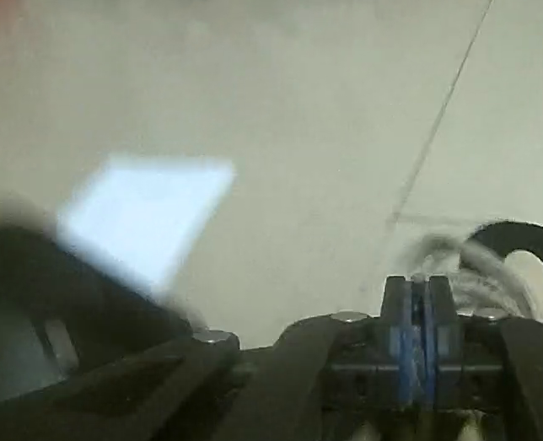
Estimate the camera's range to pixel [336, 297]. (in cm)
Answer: 34.9 centimetres
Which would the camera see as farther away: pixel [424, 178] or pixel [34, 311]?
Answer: pixel [424, 178]
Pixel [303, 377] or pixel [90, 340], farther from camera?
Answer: pixel [90, 340]
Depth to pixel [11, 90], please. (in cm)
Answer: 77.2 centimetres
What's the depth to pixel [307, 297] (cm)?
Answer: 35.7 centimetres
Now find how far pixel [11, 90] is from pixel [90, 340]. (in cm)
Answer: 70.1 centimetres
